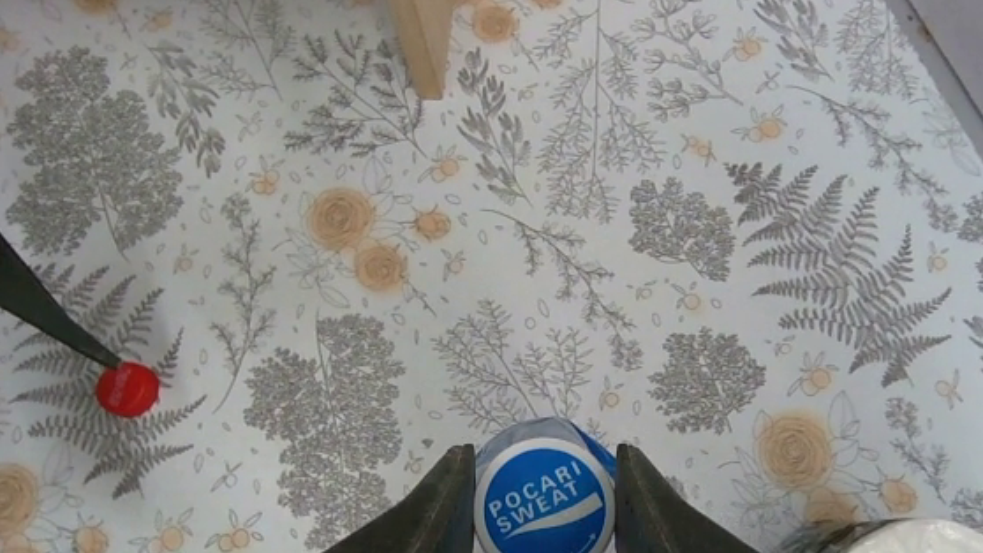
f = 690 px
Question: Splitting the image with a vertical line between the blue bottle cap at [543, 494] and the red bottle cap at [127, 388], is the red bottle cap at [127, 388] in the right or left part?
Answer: left

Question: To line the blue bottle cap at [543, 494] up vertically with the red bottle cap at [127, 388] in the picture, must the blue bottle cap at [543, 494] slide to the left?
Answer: yes

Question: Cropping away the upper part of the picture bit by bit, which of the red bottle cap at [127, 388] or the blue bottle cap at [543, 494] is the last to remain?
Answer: the blue bottle cap

